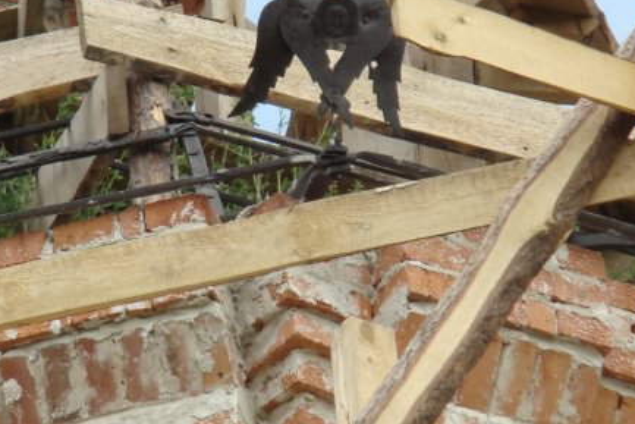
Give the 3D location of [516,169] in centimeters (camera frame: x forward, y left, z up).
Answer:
(965, -37, 8)

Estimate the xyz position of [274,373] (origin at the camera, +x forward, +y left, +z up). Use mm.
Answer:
(10692, 86, -327)

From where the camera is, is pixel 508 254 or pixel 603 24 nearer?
pixel 508 254

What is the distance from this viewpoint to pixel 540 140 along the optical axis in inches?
486

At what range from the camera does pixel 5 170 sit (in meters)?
11.7

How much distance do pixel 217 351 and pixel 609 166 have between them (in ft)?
4.51

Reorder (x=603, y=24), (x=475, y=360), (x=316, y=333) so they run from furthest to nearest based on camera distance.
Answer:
(x=603, y=24) → (x=316, y=333) → (x=475, y=360)

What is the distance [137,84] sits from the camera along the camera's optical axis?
38.3ft

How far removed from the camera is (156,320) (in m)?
10.7

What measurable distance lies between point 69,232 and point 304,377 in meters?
0.79

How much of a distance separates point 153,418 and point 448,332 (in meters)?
1.62

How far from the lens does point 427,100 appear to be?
12.3 metres

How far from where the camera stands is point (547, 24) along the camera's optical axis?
15440 mm

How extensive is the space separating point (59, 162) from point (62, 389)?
1.25 metres

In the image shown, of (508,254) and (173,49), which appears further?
(173,49)

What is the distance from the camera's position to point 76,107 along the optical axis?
1456 cm

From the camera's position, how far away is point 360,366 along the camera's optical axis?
9.58 meters

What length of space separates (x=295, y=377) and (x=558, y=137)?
3.84 feet

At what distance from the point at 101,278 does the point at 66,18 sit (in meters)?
6.95

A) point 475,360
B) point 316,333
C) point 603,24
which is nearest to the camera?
point 475,360

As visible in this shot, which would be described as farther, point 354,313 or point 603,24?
point 603,24

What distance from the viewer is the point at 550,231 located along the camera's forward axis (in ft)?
30.5

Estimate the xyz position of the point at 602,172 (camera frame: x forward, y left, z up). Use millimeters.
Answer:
(9524, -514, 72)
